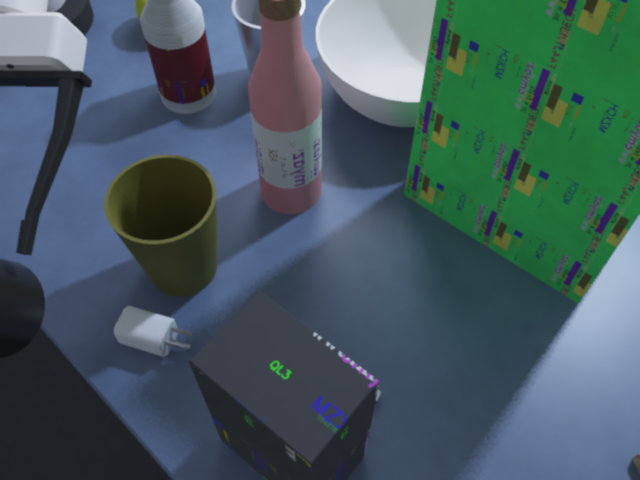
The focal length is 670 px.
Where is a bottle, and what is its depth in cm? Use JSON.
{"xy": [286, 112], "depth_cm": 53.2}
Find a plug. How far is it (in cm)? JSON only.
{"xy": [149, 331], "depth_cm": 54.9}
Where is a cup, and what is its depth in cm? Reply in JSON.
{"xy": [167, 212], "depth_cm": 59.6}
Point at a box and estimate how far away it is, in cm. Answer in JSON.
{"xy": [285, 395], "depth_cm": 38.6}
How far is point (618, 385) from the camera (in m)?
0.552
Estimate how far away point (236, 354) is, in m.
0.400
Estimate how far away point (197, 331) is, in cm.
58.0
